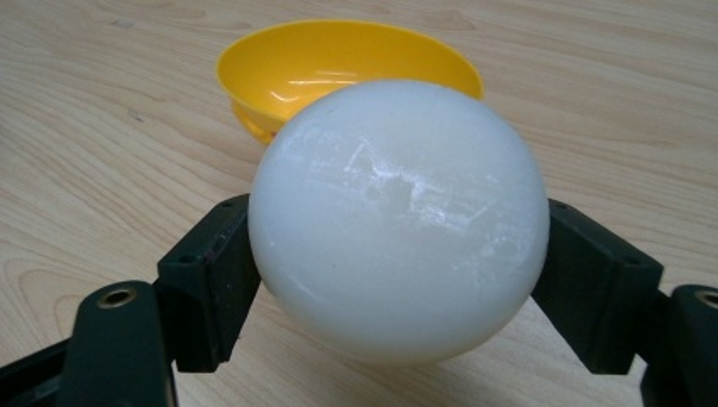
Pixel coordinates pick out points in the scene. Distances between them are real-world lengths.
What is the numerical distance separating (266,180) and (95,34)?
33.7 centimetres

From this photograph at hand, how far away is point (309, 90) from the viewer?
0.677ft

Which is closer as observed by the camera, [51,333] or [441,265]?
[441,265]

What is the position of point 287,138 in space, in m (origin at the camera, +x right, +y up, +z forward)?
(-0.015, 0.014, 0.077)

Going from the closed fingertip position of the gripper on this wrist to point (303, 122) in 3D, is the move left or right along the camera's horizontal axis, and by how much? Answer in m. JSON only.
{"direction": "left", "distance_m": 0.020}

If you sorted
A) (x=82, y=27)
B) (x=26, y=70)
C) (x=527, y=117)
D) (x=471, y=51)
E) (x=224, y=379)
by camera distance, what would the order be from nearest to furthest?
1. (x=224, y=379)
2. (x=527, y=117)
3. (x=471, y=51)
4. (x=26, y=70)
5. (x=82, y=27)

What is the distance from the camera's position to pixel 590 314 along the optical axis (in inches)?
2.89

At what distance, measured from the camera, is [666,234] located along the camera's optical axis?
17.2 cm

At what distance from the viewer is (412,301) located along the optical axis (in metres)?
0.066

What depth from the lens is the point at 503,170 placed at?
74 millimetres

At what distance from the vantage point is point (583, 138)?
20.7 centimetres

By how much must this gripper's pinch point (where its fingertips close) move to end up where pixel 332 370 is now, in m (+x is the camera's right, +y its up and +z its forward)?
(-0.019, -0.063, 0.040)

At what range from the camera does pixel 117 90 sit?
0.868 ft

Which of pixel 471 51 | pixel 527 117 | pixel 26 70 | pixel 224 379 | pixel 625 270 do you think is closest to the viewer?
pixel 625 270

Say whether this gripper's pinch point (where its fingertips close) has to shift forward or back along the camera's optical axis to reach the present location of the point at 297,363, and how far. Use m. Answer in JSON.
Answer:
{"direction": "forward", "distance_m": 0.042}

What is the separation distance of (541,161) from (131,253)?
22.3 centimetres

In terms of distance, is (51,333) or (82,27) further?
(82,27)

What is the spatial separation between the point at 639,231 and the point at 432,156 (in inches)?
6.20

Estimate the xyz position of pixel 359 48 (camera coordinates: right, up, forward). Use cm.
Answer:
(0.1, 8.2, 19.6)

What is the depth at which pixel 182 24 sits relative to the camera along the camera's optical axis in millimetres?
305

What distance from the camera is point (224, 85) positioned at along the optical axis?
16.8cm

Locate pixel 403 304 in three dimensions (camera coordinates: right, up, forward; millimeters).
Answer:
(8, -18, 66)

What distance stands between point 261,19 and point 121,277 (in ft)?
0.734

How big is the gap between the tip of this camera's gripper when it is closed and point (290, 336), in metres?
0.081

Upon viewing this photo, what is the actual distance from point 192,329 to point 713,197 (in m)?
0.236

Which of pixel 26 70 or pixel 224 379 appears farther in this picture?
pixel 26 70

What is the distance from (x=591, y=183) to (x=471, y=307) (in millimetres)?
162
